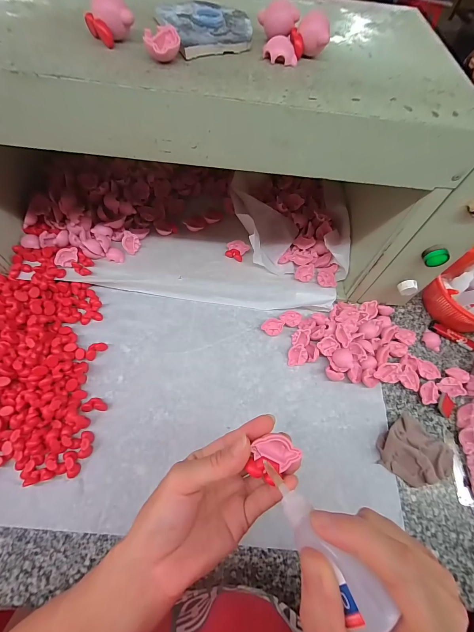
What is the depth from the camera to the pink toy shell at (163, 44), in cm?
22.7
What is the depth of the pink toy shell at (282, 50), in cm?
25.0
